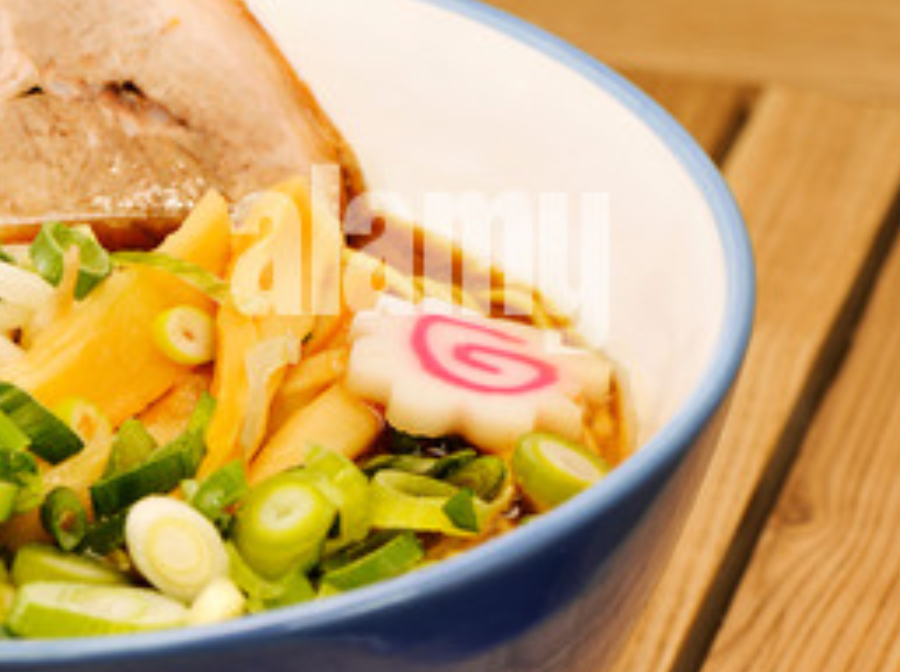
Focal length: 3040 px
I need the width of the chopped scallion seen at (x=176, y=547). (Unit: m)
about 0.011 metres
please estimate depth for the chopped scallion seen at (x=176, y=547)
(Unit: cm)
about 39.2 centimetres
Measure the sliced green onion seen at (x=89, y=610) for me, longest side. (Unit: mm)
about 22 millimetres
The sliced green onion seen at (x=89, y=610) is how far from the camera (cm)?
about 38.1 centimetres
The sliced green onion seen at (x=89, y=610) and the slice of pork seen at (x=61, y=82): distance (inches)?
about 5.8 inches
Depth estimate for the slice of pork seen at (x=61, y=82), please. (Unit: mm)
about 506 millimetres
